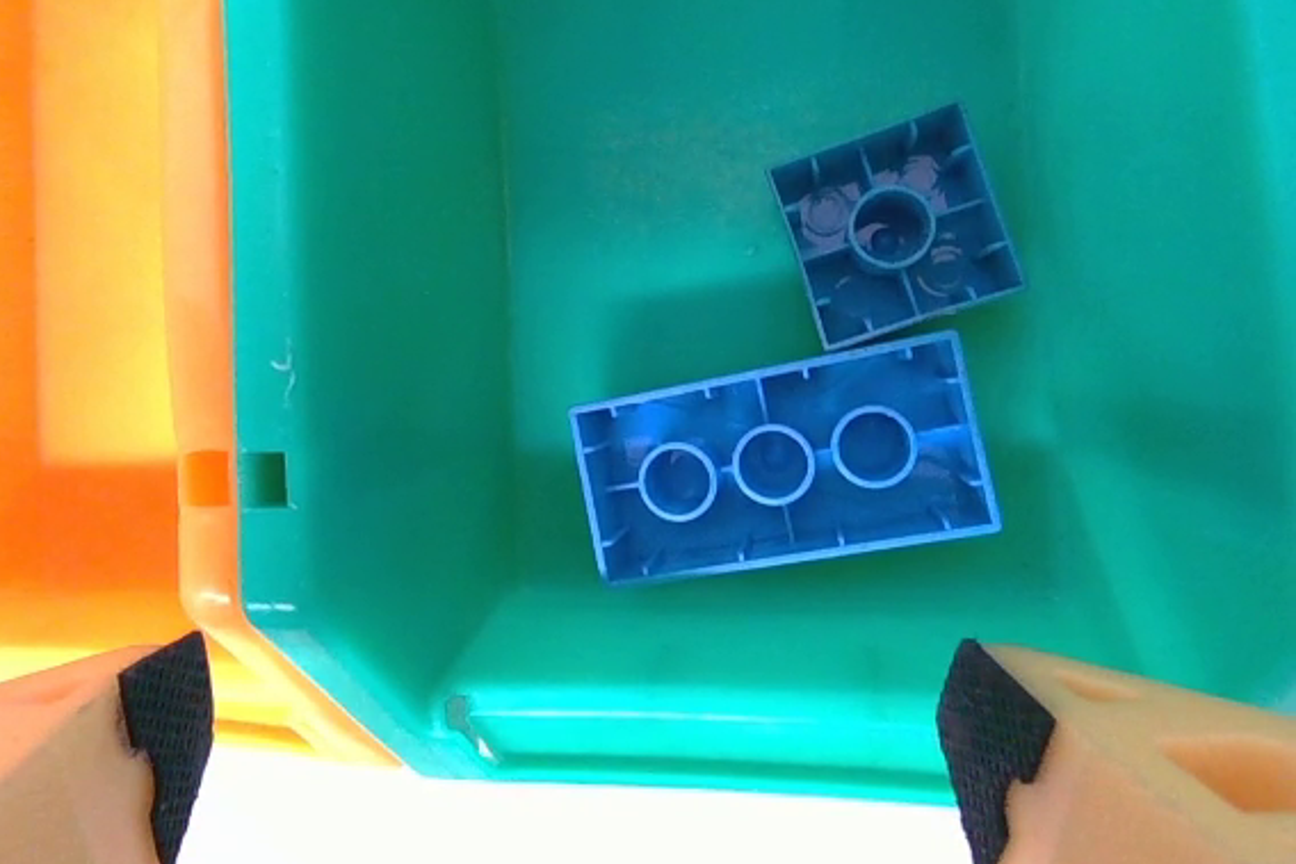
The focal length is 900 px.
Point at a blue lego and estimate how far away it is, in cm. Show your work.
Location: (843, 454)
Opposite edges: (586, 508), (978, 430)
Apparent size = sqrt((978 - 586)^2 + (508 - 430)^2) = 400 px
Actual size ≈ 6.3 cm
Distance from the camera = focal length * actual size / apparent size = 900 * 6.3 / 400 = 14.2 cm
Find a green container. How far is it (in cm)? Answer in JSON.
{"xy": [537, 28], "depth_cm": 18.1}
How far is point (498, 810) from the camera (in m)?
0.18
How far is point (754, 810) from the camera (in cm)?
17.0
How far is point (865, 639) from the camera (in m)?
0.14
